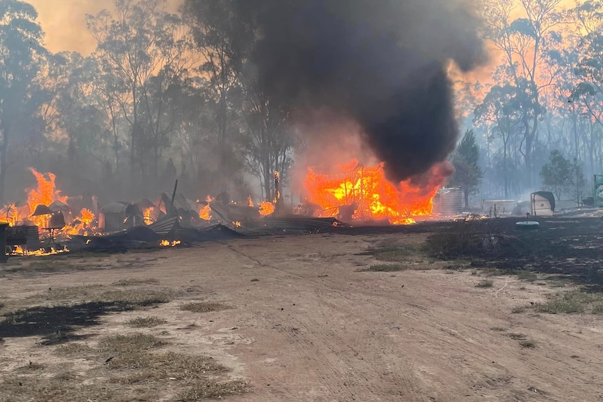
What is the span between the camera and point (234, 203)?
5488 centimetres

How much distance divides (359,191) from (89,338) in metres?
36.3

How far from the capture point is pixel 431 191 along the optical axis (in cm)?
4038

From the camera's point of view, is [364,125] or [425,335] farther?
[364,125]

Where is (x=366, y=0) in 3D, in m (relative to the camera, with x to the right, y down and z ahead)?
(4.90, -15.03, 38.88)

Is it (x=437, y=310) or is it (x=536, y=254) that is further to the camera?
(x=536, y=254)

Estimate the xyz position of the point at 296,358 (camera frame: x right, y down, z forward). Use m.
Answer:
(-0.07, 2.35, 7.77)

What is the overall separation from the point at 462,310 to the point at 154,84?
6217cm

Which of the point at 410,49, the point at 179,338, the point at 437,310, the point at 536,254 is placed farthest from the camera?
the point at 410,49

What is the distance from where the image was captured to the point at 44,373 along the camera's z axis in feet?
23.0

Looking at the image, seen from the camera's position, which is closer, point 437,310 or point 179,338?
point 179,338

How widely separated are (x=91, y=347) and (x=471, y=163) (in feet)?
215

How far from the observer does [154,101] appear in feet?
218

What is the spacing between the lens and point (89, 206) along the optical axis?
171 feet

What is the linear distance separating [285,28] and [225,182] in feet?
88.2

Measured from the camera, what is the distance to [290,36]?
137 feet

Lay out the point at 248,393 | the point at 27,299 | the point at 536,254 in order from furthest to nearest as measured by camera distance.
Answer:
1. the point at 536,254
2. the point at 27,299
3. the point at 248,393

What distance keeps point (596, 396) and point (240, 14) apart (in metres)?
49.8

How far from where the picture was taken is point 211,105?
66438 mm

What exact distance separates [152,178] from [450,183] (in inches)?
1488

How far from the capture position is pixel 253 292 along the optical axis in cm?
1352

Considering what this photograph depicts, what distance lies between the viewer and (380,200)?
42.1 m

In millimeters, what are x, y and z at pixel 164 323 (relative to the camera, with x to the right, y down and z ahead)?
(-2665, 2373, 10070)
